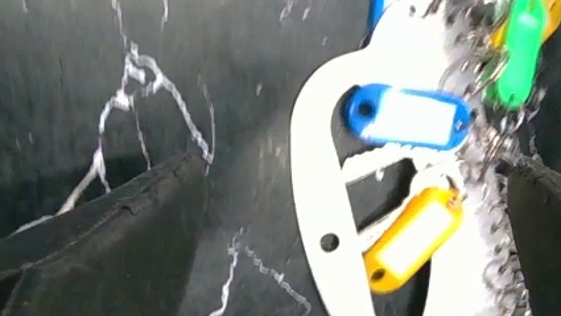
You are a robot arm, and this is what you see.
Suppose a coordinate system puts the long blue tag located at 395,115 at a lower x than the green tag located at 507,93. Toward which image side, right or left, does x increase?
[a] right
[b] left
[a]
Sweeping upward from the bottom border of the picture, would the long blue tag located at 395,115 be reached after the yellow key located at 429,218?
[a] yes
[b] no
[a]
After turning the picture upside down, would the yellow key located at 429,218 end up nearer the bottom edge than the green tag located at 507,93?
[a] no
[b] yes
[a]
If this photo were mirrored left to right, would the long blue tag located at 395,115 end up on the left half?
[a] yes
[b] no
[a]
